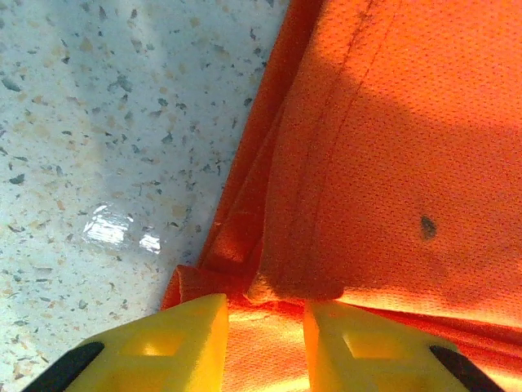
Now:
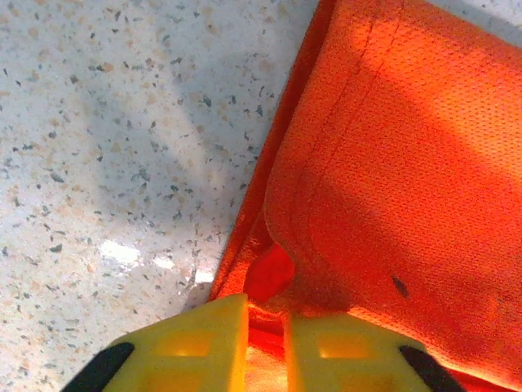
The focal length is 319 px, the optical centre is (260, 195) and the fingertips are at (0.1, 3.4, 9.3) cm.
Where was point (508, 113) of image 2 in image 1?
out of view
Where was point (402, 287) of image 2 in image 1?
[431, 226]
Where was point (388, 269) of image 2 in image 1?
[418, 210]
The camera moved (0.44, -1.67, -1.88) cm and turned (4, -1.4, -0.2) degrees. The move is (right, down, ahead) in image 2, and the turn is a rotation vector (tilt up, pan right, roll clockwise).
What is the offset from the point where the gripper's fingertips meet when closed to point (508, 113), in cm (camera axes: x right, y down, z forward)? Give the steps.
In image 1: out of view, so can't triangulate
Estimated depth ≈ 10.1 cm
Right of the camera = (x - centre x) · depth / focal length = (508 - 260) · 10.1 / 319 = 7.9 cm
Down from the camera = (y - centre y) · depth / focal length = (113 - 195) · 10.1 / 319 = -2.6 cm
From the fingertips = (right, down, depth) - fingertips = (7.9, -2.6, 10.1) - (0.1, 3.4, 9.3) = (7.8, -6.0, 0.8) cm
Between the fingers? no
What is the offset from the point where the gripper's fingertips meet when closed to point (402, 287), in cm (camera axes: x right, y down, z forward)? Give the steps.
In image 1: (431, 226)
Lens distortion: small
Without the rotation = (431, 226) rotated by (-4, 1.4, 0.2) degrees = (443, 250)
Shift in x = 443 - 402 = 41 px
Pixels from centre = 443 - 260 = 183 px
Depth = (focal length · move right - pixels from centre · move ahead) / shift = (319 · 0.44 - 183 · (-1.88)) / 41 = (140.36 - (-344.04)) / 41 = 484.4 / 41 = 11.8 cm
Right of the camera = (x - centre x) · depth / focal length = (402 - 260) · 11.8 / 319 = 5.3 cm
Down from the camera = (y - centre y) · depth / focal length = (287 - 195) · 11.8 / 319 = 3.4 cm
From the fingertips = (right, down, depth) - fingertips = (5.3, 3.4, 11.8) - (0.1, 3.4, 9.3) = (5.2, 0.0, 2.5) cm
Between the fingers? no
